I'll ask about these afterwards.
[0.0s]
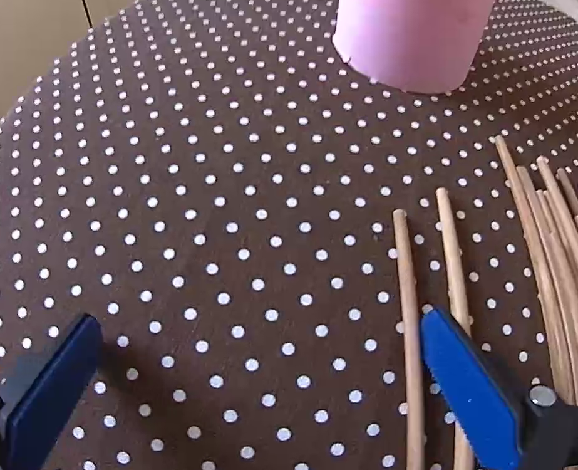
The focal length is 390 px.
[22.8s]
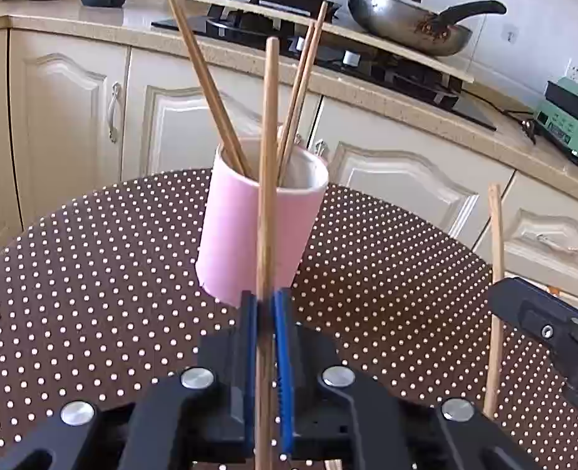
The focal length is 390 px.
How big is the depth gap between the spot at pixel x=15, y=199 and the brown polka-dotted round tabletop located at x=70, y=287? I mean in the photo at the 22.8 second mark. Just about 72.0cm.
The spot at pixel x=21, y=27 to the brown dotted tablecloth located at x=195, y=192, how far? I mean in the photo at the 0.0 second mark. 87.6cm
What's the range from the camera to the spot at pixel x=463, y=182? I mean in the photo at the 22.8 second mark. Maybe 69.4cm.
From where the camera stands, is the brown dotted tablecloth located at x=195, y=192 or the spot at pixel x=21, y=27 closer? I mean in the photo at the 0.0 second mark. That would be the brown dotted tablecloth located at x=195, y=192.
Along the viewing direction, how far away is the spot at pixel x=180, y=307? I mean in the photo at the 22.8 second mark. Somewhere near 27.9cm.
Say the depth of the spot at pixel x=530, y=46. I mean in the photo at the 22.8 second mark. Estimated at 95.9cm.
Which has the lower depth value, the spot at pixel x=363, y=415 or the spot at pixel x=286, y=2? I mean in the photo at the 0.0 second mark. The spot at pixel x=363, y=415, by the look of it.
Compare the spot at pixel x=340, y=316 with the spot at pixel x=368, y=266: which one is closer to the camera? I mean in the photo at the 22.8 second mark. That would be the spot at pixel x=340, y=316.
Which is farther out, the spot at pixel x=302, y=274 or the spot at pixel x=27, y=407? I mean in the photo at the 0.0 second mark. The spot at pixel x=302, y=274 is more distant.
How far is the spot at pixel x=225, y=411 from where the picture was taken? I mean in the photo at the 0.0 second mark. About 10.5cm from the camera.
